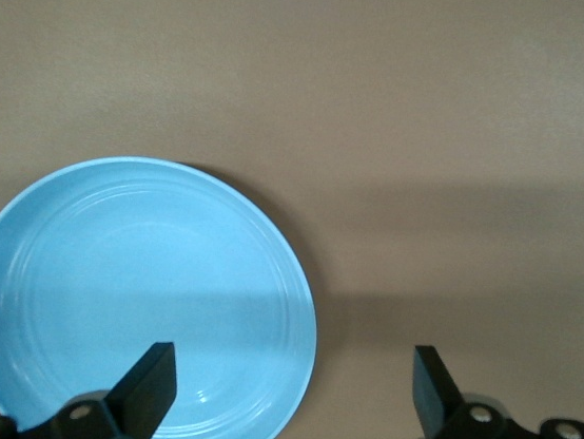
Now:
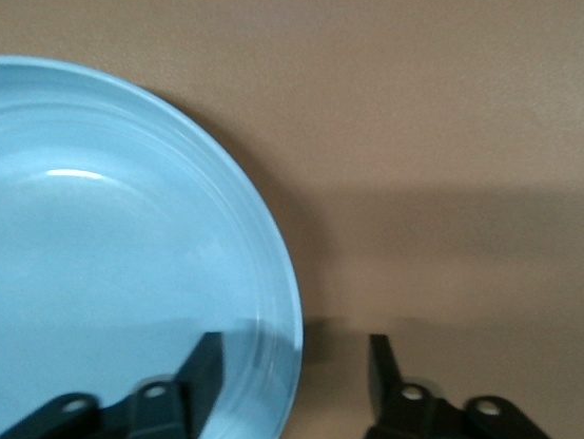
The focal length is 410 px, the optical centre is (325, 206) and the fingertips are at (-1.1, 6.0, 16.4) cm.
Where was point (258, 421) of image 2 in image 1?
[299, 359]
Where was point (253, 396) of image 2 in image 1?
[294, 343]
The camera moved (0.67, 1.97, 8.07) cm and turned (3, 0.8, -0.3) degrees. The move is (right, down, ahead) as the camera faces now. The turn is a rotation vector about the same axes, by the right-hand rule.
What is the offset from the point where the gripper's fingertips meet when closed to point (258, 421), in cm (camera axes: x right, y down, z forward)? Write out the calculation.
In image 1: (299, 359)
Lens distortion: small
With the camera's turn undone = (299, 359) rotated by (-3, -0.8, 0.3) degrees = (292, 384)
Parallax in y = 384 - 421 = -37 px
Pixels from centre = 384 - 206 = 178 px
Depth = (focal length * move down - pixels from centre * move ahead) / parallax = (410 * 1.97 - 178 * 8.07) / (-37) = (807.7 - 1436.46) / (-37) = -628.76 / (-37) = 17.0 cm
Right of the camera = (x - centre x) * depth / focal length = (258 - 325) * 17.0 / 410 = -2.8 cm
Down from the camera = (y - centre y) * depth / focal length = (421 - 206) * 17.0 / 410 = 8.9 cm
Offset = (right, down, depth) - fingertips = (-2.8, 8.9, 17.0) - (-1.1, 6.0, 16.4) = (-1.7, 2.9, 0.6) cm
Between the fingers? no
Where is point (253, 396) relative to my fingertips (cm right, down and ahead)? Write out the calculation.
In image 1: (294, 343)
Lens distortion: small
With the camera's turn undone = (294, 343) rotated by (-3, -0.8, 0.3) degrees = (287, 367)
Parallax in x = 287 - 253 = 34 px
Pixels from centre = 287 - 325 = -38 px
Depth = (focal length * move right - pixels from centre * move ahead) / parallax = (410 * 0.67 - (-38) * 8.07) / 34 = (274.7 - (-306.66)) / 34 = 581.36 / 34 = 17.1 cm
Right of the camera = (x - centre x) * depth / focal length = (253 - 325) * 17.1 / 410 = -3.0 cm
Down from the camera = (y - centre y) * depth / focal length = (396 - 206) * 17.1 / 410 = 7.9 cm
Offset = (right, down, depth) - fingertips = (-3.0, 7.9, 17.1) - (-1.1, 6.0, 16.4) = (-1.9, 1.9, 0.7) cm
Between the fingers? no
